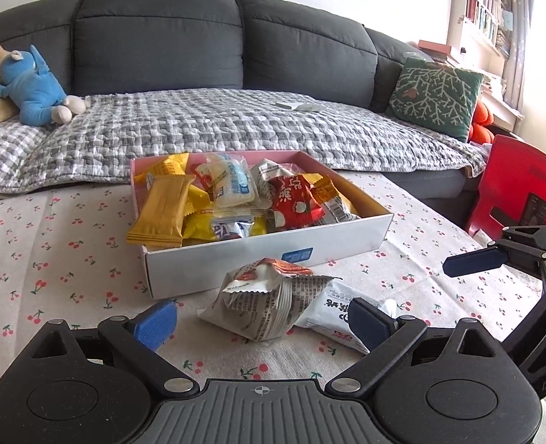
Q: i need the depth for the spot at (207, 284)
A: 0.218 metres
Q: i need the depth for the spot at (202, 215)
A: 0.265 metres
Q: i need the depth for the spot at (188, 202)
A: 0.268 metres
